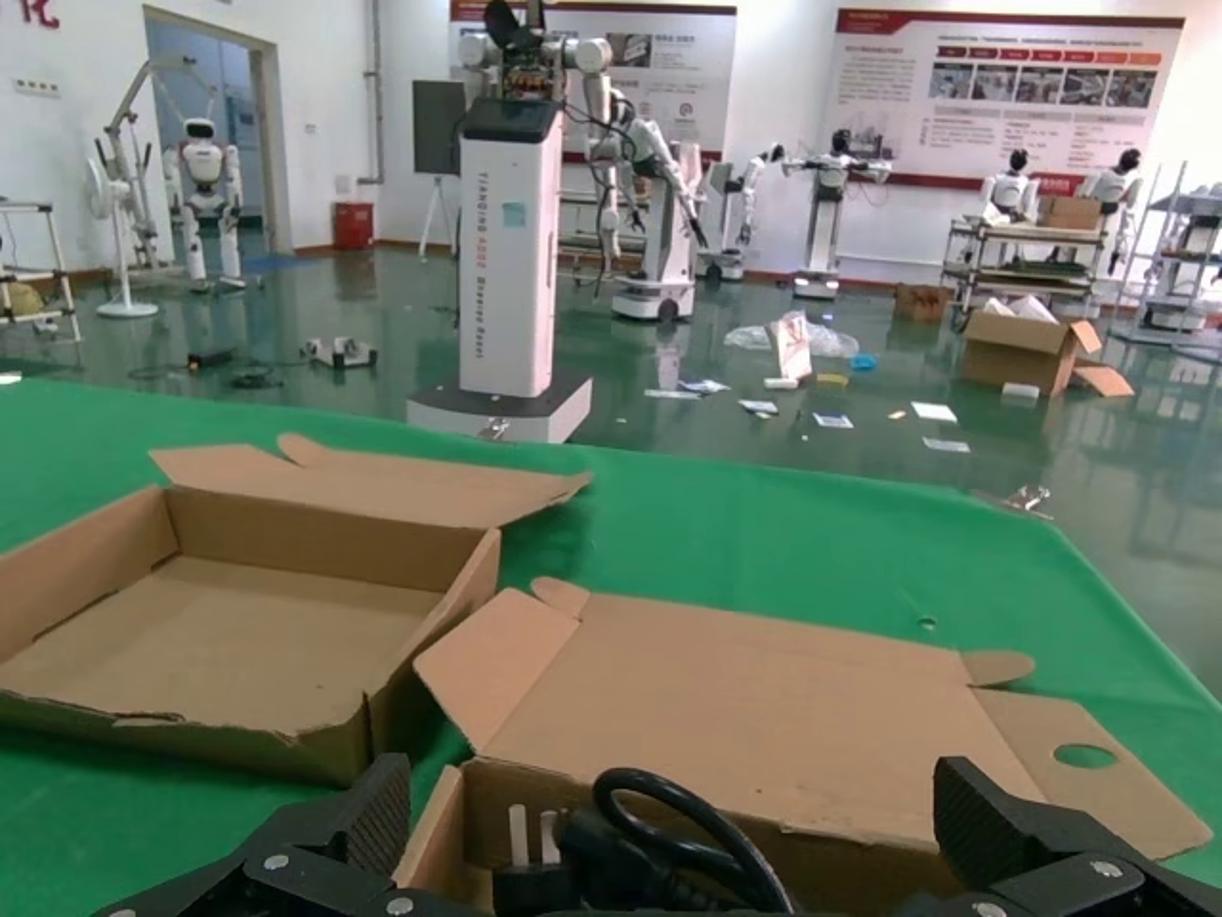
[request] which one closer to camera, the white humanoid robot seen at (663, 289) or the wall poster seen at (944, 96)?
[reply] The white humanoid robot
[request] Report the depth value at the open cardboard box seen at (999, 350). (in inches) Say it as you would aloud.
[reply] One hundred seventy-nine inches
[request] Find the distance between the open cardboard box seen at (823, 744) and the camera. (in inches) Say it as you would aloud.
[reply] Thirteen inches
